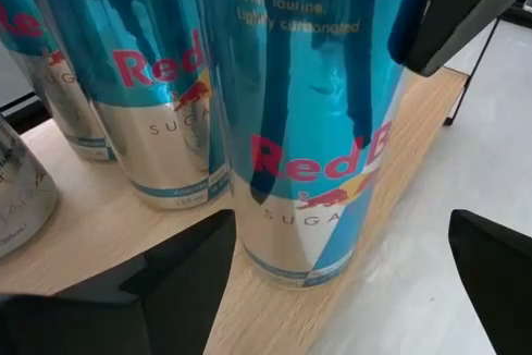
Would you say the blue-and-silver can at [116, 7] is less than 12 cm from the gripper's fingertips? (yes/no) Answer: Yes
